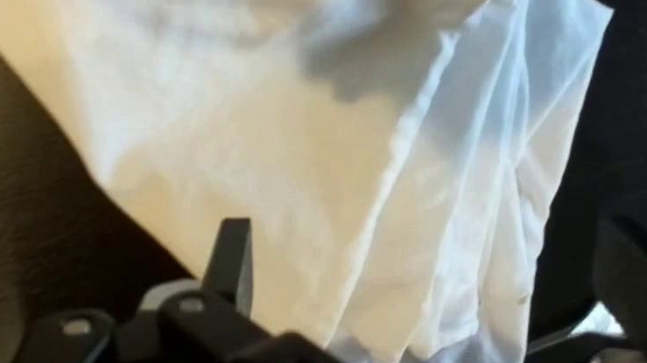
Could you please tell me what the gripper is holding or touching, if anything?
The gripper's jaws are apart and do not appear to be holding anything.

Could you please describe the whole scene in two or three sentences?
A pale, creased piece of cloth with several folds lies over a dark surface and fills much of the view. Black mechanical gripper parts with metal screws appear along the bottom, at the left and right. Warm light falls on much of the cloth, while a shadow and bluish tones show near the top.

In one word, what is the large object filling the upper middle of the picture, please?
Cloth

For this image, determine the depth of the towel @ (x=234, y=78).
0.271 meters

